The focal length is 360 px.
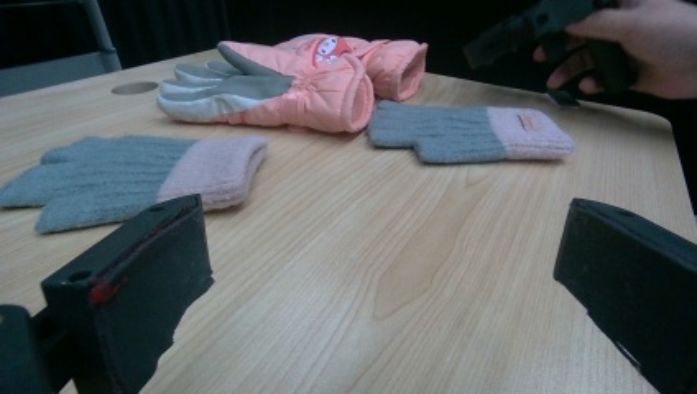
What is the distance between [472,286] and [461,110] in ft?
0.66

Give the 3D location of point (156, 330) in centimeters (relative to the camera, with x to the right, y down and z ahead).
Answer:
(-3.7, 2.7, 7.0)

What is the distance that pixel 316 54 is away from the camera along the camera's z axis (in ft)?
1.25

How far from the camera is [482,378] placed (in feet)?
0.43

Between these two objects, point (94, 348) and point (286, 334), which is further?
point (286, 334)

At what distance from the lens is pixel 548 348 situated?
142 millimetres

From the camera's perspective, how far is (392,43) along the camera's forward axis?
374 mm

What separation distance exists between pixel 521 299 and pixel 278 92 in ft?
0.78

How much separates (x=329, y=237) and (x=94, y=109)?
0.31m

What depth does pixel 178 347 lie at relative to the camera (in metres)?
0.14

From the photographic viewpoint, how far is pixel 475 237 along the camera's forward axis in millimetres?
199

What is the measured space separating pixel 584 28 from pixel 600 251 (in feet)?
0.99

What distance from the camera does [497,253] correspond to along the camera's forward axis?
18.8 centimetres

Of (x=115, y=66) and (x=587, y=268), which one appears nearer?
(x=587, y=268)

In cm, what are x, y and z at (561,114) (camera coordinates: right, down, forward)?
(21.8, -8.4, 35.9)

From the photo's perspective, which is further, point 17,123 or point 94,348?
point 17,123

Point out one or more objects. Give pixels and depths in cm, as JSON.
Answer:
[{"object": "bench", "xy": [395, 247], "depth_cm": 19.1}]

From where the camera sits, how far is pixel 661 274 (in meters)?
0.06
